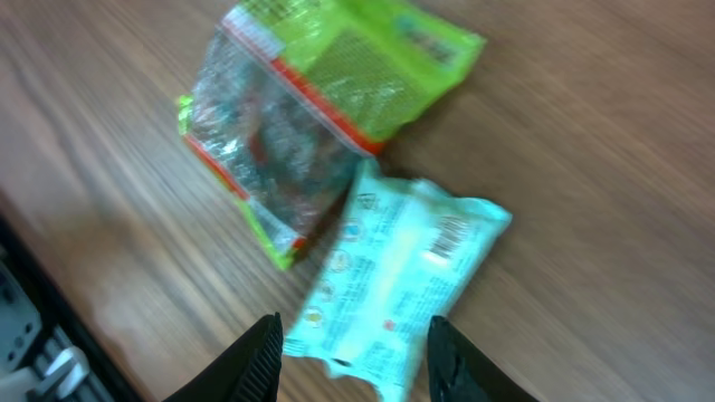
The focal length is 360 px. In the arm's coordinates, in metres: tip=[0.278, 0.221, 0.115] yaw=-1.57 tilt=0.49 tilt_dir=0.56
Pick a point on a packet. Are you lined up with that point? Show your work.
Packet: pixel (418, 233)
Where the gripper would land: (406, 263)
Gap right in the image ≈ 0.005 m
Gap up in the image ≈ 0.016 m
Image right, in the arm's axes = (cos(yaw), sin(yaw)) = (cos(-1.57), sin(-1.57)) = (0.001, -1.000)
Image up, in the arm's axes = (-sin(yaw), cos(yaw)) = (1.000, 0.001)
Move = gap right × image right + gap up × image up = 0.005 × (0.001, -1.000) + 0.016 × (1.000, 0.001) = (0.016, -0.005) m
Target = tip + move = (0.278, 0.221) + (0.016, -0.005) = (0.294, 0.216) m
Distance to move = √(0.016² + (-0.005)²) = 0.017 m
Lined up (within 0.02 m)? 0.017 < 0.02, so yes
